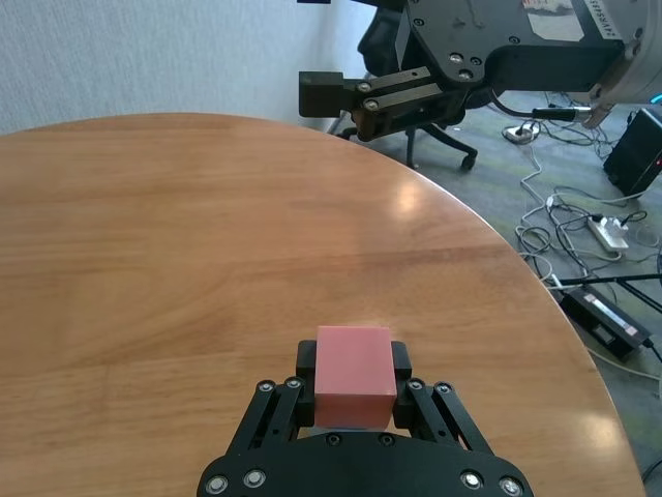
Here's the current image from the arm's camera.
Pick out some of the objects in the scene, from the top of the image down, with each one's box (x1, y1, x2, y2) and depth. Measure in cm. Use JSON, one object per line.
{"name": "black office chair", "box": [337, 8, 478, 171], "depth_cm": 158.8}
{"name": "black computer case", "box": [604, 109, 662, 196], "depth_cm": 161.9}
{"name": "white power strip", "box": [502, 122, 541, 145], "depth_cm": 186.9}
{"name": "white power strip", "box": [588, 217, 629, 253], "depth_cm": 144.4}
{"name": "black power adapter", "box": [560, 286, 653, 359], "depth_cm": 109.9}

